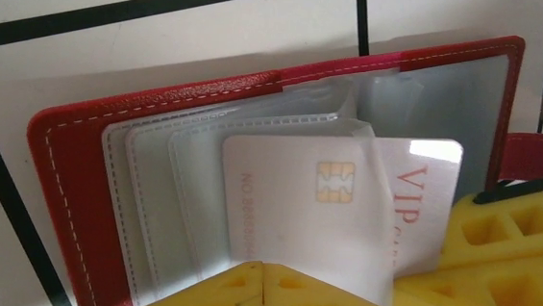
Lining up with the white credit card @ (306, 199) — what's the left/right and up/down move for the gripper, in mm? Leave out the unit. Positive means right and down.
10, -21
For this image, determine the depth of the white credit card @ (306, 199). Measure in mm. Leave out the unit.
90
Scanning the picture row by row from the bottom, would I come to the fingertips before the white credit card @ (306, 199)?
yes
